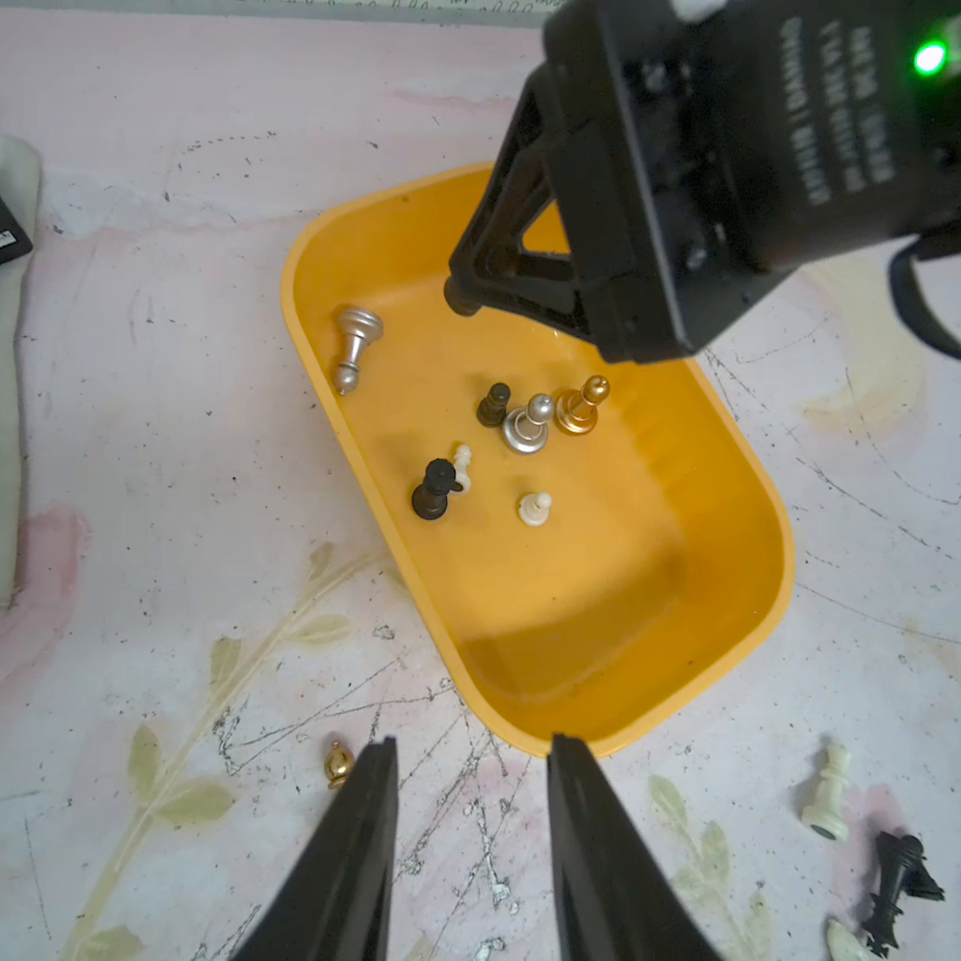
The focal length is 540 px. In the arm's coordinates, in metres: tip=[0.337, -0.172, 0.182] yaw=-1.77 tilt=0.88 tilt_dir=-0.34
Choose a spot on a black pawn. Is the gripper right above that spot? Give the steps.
Black pawn: at (428, 498)
Spot straight below the gripper: (414, 733)
Gap right in the image ~ 0.002 m
Gap up in the image ~ 0.097 m
Image right, in the arm's axes = (cos(yaw), sin(yaw)) = (cos(-1.77), sin(-1.77)) = (-0.198, -0.980)
Image up, in the arm's axes = (-sin(yaw), cos(yaw)) = (0.980, -0.198)
Move = gap right * image right + gap up * image up = 0.002 * (-0.198, -0.980) + 0.097 * (0.980, -0.198) = (0.095, -0.021) m
Goal = tip + move = (0.337, -0.172) + (0.095, -0.021) = (0.432, -0.193) m
Distance to move = sqrt(0.095**2 + (-0.021)**2) = 0.097 m
Lined up (within 0.02 m)? 0.097 >= 0.02, so no
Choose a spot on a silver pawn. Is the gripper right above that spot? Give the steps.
Silver pawn: at (524, 425)
Spot straight below the gripper: (414, 733)
Gap right in the image ~ 0.052 m
Gap up in the image ~ 0.138 m
Image right, in the arm's axes = (cos(yaw), sin(yaw)) = (cos(-1.77), sin(-1.77)) = (-0.198, -0.980)
Image up, in the arm's axes = (-sin(yaw), cos(yaw)) = (0.980, -0.198)
Move = gap right * image right + gap up * image up = 0.052 * (-0.198, -0.980) + 0.138 * (0.980, -0.198) = (0.125, -0.078) m
Goal = tip + move = (0.337, -0.172) + (0.125, -0.078) = (0.462, -0.250) m
Distance to move = sqrt(0.125**2 + (-0.078)**2) = 0.147 m
Lined up (within 0.02 m)? 0.147 >= 0.02, so no
